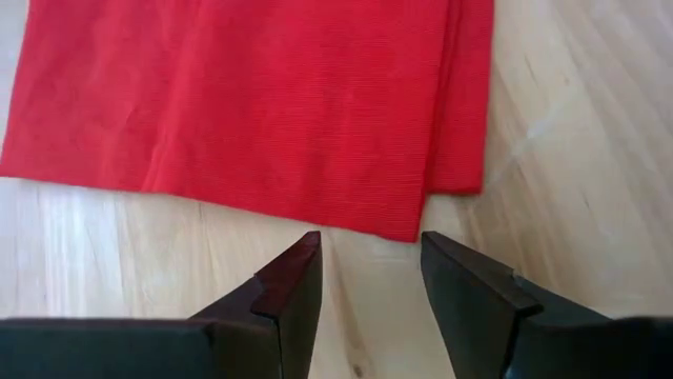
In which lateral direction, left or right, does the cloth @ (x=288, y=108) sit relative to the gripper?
Left.
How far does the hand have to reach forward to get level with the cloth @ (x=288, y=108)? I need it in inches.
I'd say 1.4 inches.
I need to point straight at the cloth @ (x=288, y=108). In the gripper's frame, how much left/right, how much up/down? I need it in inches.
Go 1.2 inches left and 1.6 inches up.
